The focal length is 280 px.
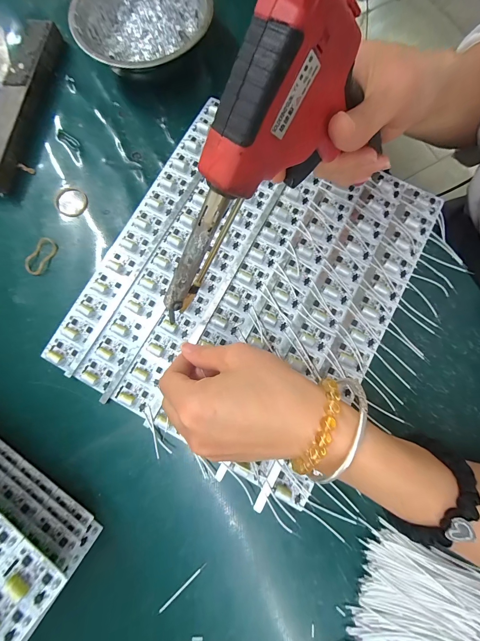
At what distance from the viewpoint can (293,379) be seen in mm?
160

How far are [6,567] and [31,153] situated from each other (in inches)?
13.16

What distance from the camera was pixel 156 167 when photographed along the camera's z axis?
267 millimetres

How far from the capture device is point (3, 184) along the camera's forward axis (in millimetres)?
258

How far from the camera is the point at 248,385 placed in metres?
0.157

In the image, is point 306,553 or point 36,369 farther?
point 36,369

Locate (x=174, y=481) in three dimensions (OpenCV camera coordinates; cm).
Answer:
(-5.2, 12.6, 21.7)

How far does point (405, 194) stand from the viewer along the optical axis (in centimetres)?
25.2

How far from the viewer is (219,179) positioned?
5.47 inches

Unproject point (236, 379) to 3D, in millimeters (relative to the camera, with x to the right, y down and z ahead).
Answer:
(-2, 34, 160)

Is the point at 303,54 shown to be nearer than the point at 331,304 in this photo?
Yes

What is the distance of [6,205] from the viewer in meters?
0.265

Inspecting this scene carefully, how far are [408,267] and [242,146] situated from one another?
0.614ft

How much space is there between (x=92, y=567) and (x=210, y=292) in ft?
0.762

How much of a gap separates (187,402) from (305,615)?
19.2 centimetres

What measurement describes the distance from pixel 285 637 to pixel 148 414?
0.616ft

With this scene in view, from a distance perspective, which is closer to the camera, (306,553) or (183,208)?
(306,553)

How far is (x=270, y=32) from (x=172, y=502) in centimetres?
28.5

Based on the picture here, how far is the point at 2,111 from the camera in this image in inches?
10.47

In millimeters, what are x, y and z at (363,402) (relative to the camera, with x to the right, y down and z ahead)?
(69, 46, 155)

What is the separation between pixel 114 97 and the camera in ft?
0.933

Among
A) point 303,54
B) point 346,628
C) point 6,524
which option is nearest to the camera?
point 303,54

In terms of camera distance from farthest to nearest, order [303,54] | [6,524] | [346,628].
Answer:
1. [346,628]
2. [6,524]
3. [303,54]
